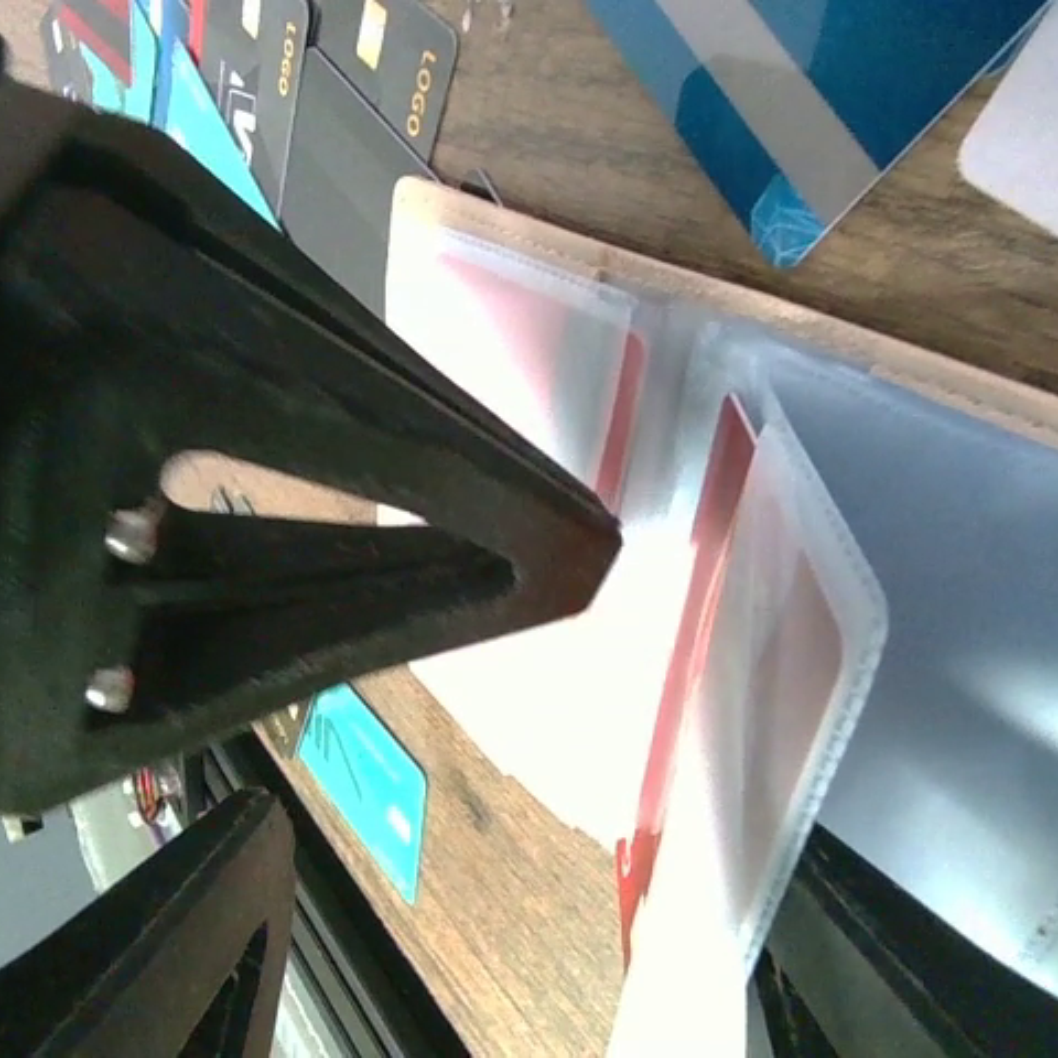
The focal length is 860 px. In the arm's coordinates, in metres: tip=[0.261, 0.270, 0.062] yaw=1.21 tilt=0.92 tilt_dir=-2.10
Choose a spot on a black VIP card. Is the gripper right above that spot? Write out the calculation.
Black VIP card: at (256, 42)
Where the gripper would land: (781, 703)
Gap right in the image ≈ -0.149 m
Gap up in the image ≈ 0.109 m
Image right, in the arm's axes = (cos(yaw), sin(yaw)) = (cos(1.21), sin(1.21)) = (0.353, 0.936)
Image up, in the arm's axes = (-sin(yaw), cos(yaw)) = (-0.936, 0.353)
Move = gap right × image right + gap up × image up = -0.149 × (0.353, 0.936) + 0.109 × (-0.936, 0.353) = (-0.155, -0.101) m
Goal = tip + move = (0.261, 0.270) + (-0.155, -0.101) = (0.106, 0.169) m
Distance to move = √((-0.155)² + (-0.101)²) = 0.185 m
Lined up (within 0.02 m)? 0.185 ≥ 0.02, so no
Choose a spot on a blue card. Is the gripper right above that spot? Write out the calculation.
Blue card: at (373, 781)
Where the gripper would land: (781, 703)
Gap right in the image ≈ -0.130 m
Gap up in the image ≈ -0.083 m
Image right, in the arm's axes = (cos(yaw), sin(yaw)) = (cos(1.21), sin(1.21)) = (0.353, 0.936)
Image up, in the arm's axes = (-sin(yaw), cos(yaw)) = (-0.936, 0.353)
Move = gap right × image right + gap up × image up = -0.130 × (0.353, 0.936) + (-0.083) × (-0.936, 0.353) = (0.032, -0.151) m
Goal = tip + move = (0.261, 0.270) + (0.032, -0.151) = (0.293, 0.119) m
Distance to move = √(0.032² + (-0.151)²) = 0.154 m
Lined up (within 0.02 m)? 0.154 ≥ 0.02, so no
